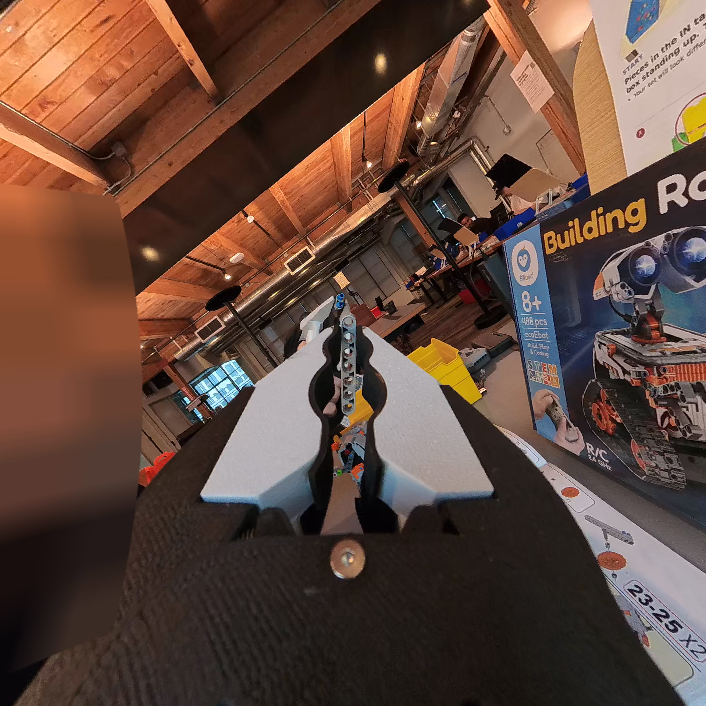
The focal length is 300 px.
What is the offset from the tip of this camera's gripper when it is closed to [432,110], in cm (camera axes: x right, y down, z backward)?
(123.2, -372.4, -440.4)

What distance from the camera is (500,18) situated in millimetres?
2558

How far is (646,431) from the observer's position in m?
0.207

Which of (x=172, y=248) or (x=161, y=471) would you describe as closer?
(x=161, y=471)

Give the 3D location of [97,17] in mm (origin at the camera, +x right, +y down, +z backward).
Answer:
(-1642, -2159, -1904)

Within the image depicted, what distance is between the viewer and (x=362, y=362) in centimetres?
12.9

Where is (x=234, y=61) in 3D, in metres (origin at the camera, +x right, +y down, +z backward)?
(-1.043, -2.564, -2.606)

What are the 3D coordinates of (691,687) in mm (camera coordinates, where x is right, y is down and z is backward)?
(175, 173, -153)

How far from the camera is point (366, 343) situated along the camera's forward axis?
0.118m

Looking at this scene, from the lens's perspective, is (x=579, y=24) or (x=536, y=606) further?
(x=579, y=24)

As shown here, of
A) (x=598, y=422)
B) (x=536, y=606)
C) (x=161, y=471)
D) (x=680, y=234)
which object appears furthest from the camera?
(x=598, y=422)

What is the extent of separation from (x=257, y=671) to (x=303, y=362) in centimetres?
7.7

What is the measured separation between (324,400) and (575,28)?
23.412ft

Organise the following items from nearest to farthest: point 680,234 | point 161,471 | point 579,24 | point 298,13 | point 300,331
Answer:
1. point 161,471
2. point 680,234
3. point 300,331
4. point 298,13
5. point 579,24

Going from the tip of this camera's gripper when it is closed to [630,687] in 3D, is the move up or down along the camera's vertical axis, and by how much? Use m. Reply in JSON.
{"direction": "down", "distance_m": 0.057}

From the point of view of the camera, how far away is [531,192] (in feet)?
7.519

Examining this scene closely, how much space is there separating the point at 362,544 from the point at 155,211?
3602 millimetres

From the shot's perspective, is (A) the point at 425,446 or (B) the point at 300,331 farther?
(B) the point at 300,331

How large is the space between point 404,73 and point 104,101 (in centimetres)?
247.5

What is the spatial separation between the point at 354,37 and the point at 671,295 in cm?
362.0

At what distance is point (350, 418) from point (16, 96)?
10.437ft

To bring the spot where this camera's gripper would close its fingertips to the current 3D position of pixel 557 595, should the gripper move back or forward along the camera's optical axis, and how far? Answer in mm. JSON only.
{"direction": "back", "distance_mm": 107}

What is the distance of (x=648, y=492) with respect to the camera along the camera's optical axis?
0.219m

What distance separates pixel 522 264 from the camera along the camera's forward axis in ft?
0.993

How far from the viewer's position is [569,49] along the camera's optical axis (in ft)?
14.387

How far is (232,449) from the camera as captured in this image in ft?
0.243

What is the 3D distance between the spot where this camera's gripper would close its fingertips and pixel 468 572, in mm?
117
